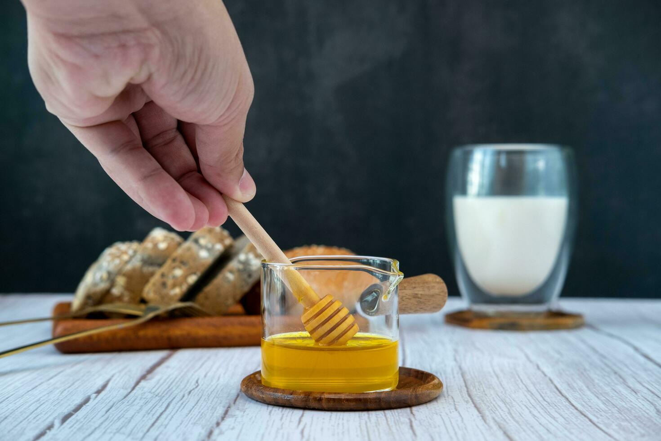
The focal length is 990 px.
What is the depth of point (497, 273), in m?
0.693
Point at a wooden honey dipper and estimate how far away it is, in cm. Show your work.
Position in the image: (316, 309)
Endpoints: (224, 195), (346, 342)
Apparent span = √((346 - 224)² + (342 - 195)²) = 191 px
Physical span ≈ 8.7 cm
Distance from the camera = focal length × physical span / apparent span = 990 × 8.7 / 191 = 45.1 cm
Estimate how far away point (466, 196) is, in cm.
71.2
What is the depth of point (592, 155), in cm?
93.5
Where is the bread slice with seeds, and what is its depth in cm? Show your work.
Position in the image: (187, 266)
Endpoints: (147, 302), (225, 230)
Apparent span = √((225 - 147)² + (302 - 230)²) = 106 px
Physical span ≈ 6.8 cm
Distance from the camera = focal length × physical span / apparent span = 990 × 6.8 / 106 = 63.5 cm
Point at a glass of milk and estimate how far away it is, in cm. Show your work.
Position in the image: (510, 223)
Endpoints: (509, 312), (513, 144)
Apparent span = √((513 - 509)² + (312 - 144)²) = 168 px
Physical span ≈ 11.8 cm
Distance from the camera = focal length × physical span / apparent span = 990 × 11.8 / 168 = 69.5 cm
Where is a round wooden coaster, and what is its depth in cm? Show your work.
Position in the image: (338, 401)
Endpoints: (243, 393), (441, 389)
Apparent span = √((441 - 243)² + (393 - 389)²) = 198 px
Physical span ≈ 8.9 cm
Distance from the camera = focal length × physical span / apparent span = 990 × 8.9 / 198 = 44.5 cm
